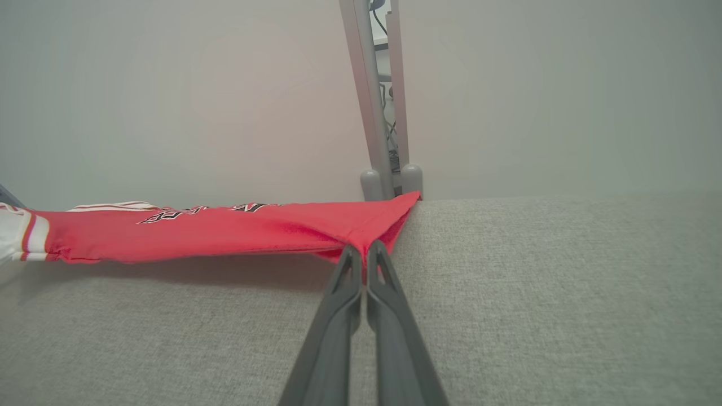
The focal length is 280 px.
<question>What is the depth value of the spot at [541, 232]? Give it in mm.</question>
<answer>181</answer>
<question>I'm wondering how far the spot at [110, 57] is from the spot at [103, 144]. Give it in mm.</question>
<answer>204</answer>
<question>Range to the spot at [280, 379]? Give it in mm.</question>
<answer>135</answer>
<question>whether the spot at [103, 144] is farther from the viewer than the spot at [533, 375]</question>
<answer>yep</answer>
